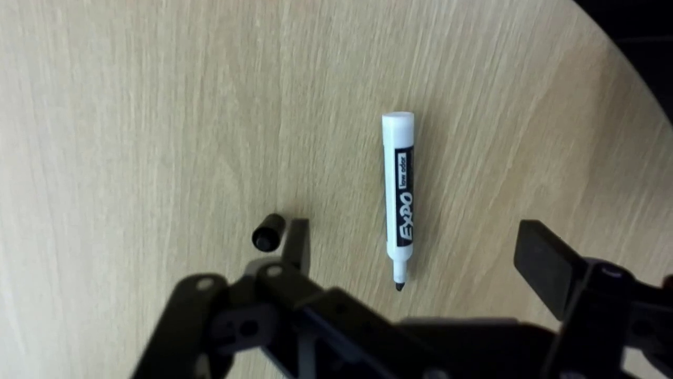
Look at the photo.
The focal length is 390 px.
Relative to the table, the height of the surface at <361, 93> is 0 centimetres.
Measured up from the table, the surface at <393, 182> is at 2 centimetres.
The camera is 24 centimetres above the table.
